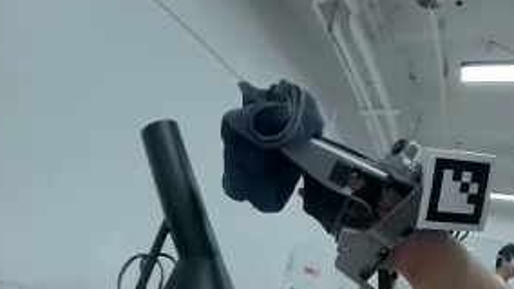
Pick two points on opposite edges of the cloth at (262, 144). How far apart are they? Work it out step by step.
Actual size ≈ 12.3 cm
Opposite edges: (237, 199), (291, 84)
Apparent size = √((291 − 237)² + (199 − 84)²) = 127 px
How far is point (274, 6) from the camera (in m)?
1.955
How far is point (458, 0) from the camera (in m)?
1.806
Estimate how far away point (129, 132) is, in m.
1.197
